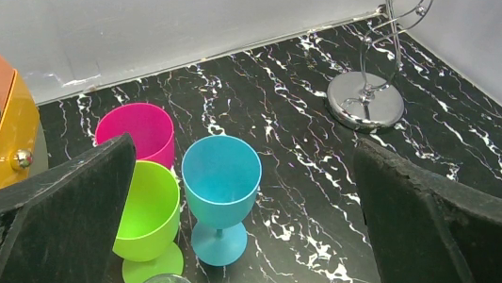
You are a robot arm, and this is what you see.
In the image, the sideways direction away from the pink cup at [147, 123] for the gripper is right.
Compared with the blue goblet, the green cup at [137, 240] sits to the left in the photo.
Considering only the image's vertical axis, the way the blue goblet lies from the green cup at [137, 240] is up.
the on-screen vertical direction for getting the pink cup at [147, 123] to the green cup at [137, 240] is down
